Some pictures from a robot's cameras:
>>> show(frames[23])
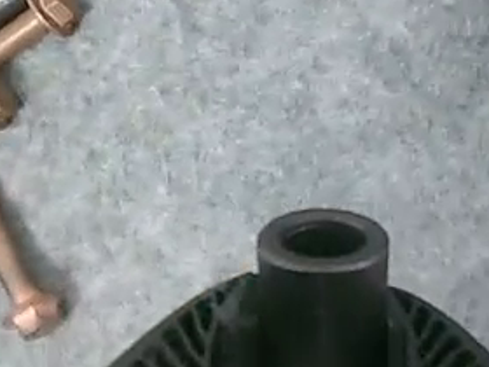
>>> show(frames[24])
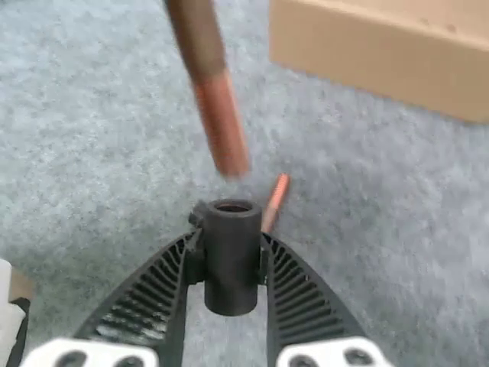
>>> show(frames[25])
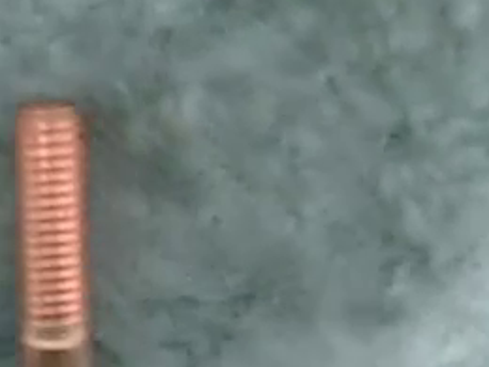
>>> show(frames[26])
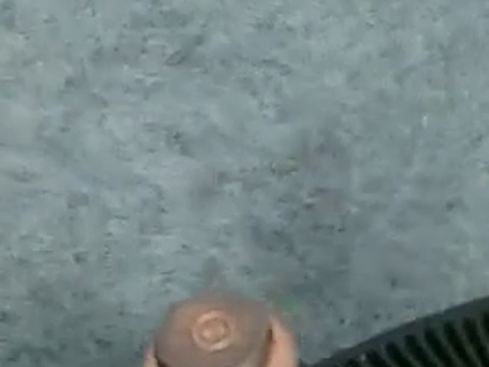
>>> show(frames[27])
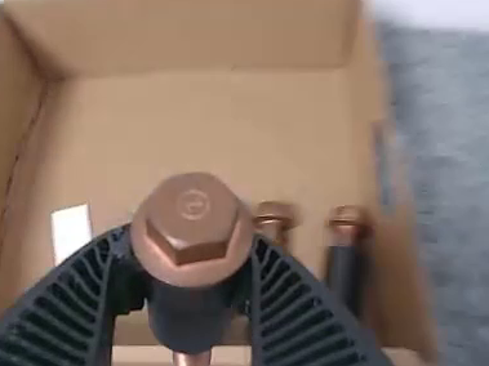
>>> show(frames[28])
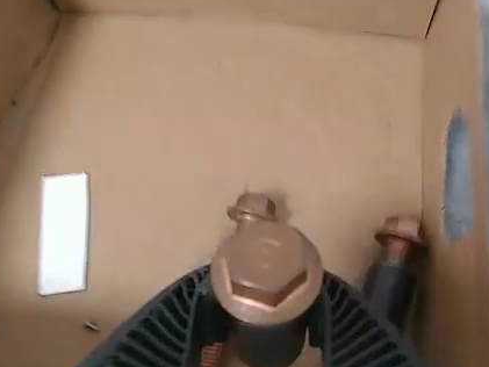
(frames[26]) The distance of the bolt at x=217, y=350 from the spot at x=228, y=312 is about 0.7 cm.
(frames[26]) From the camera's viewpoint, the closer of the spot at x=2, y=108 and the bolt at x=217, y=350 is the bolt at x=217, y=350.
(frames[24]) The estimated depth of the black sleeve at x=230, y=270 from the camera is 12.0 cm.
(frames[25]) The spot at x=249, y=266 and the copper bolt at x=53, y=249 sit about 2.7 cm from each other.
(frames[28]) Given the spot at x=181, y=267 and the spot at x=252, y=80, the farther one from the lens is the spot at x=252, y=80.
